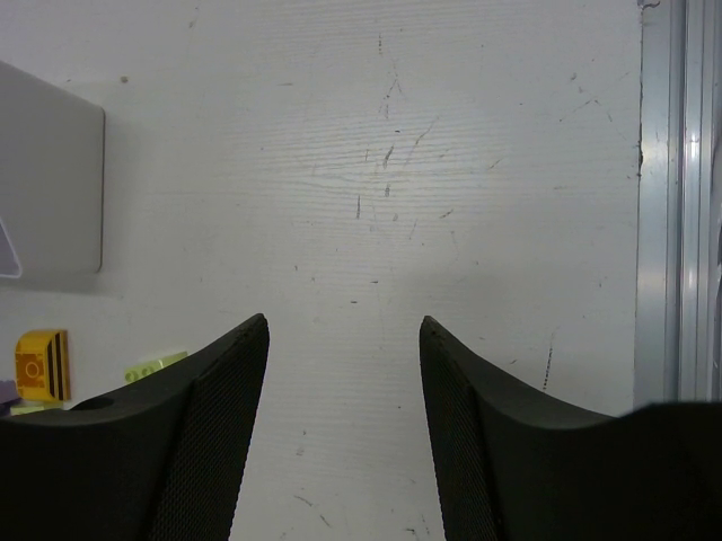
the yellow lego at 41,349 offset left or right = 26.5 centimetres to the left
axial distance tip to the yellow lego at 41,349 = 10.2 centimetres
